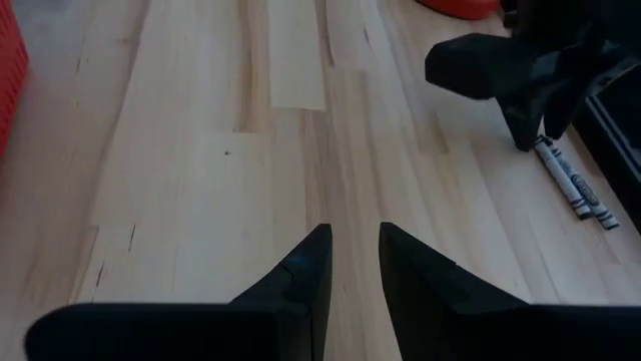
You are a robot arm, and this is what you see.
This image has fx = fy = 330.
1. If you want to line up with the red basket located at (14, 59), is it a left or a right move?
left
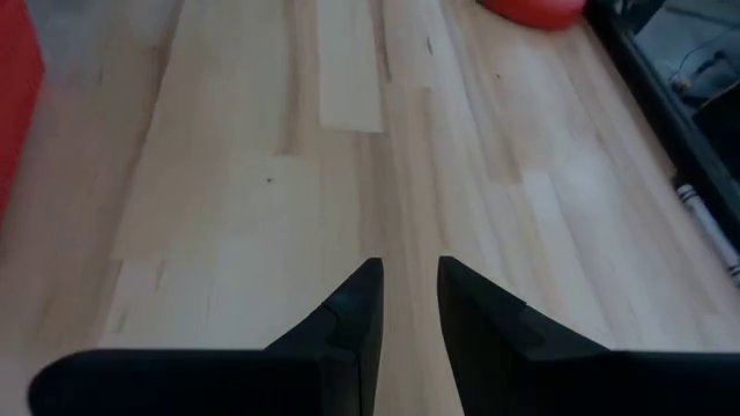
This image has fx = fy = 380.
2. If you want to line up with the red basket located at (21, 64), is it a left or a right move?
left
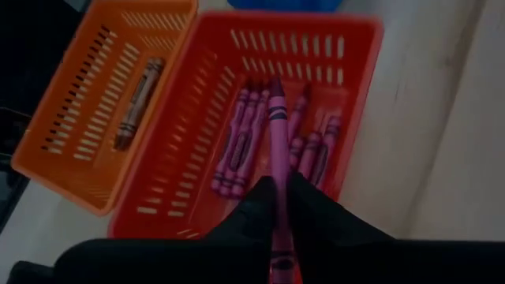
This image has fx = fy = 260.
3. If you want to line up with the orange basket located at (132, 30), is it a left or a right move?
left
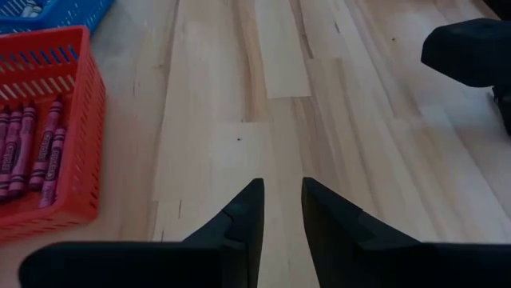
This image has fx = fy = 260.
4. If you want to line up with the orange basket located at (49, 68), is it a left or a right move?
left
